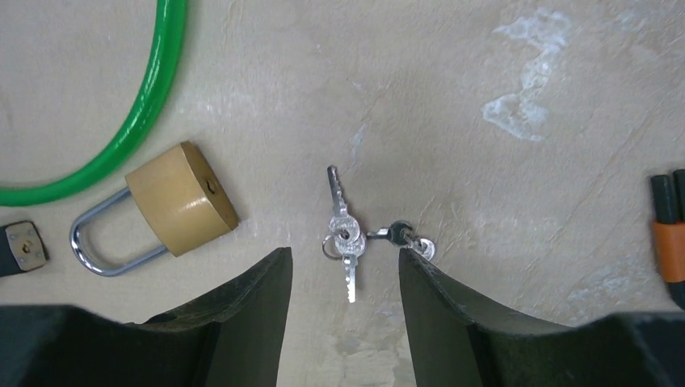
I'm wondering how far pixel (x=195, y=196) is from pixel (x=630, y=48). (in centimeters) Around 22.5 centimeters.
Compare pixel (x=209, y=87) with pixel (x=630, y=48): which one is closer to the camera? Pixel (x=630, y=48).
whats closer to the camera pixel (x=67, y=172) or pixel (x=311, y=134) Pixel (x=311, y=134).
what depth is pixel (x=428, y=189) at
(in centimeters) Around 18.9 centimeters.
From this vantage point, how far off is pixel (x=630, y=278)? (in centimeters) Around 18.4 centimeters.
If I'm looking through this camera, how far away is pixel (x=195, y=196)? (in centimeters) Around 19.2 centimeters.
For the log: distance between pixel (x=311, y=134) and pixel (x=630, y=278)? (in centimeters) Around 18.7 centimeters.
